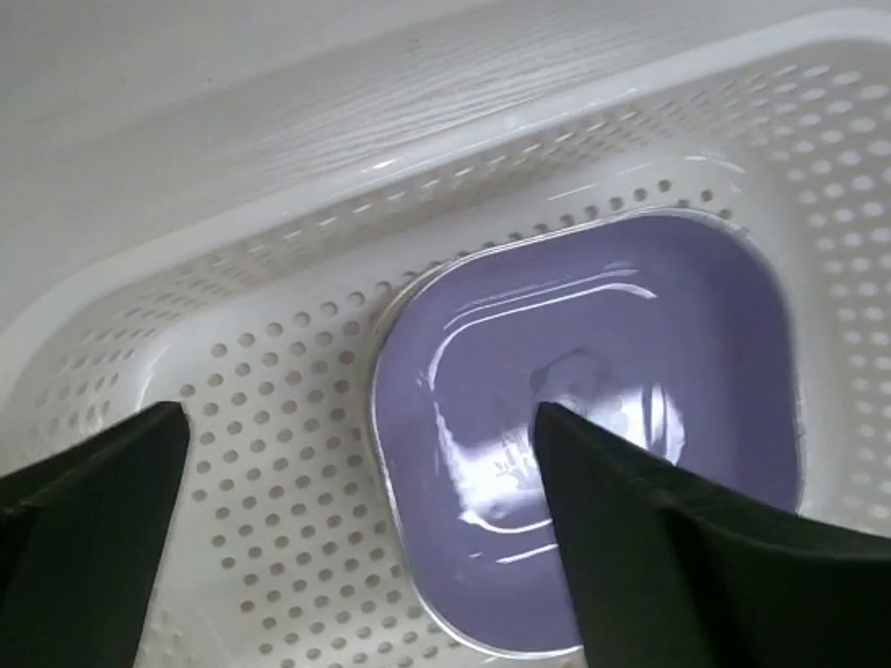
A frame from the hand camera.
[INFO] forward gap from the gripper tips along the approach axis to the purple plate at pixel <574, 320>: 0.073m
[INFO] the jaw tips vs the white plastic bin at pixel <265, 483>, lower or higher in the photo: Higher
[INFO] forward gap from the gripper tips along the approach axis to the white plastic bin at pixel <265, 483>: 0.040m
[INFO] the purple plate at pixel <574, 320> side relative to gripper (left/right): Right
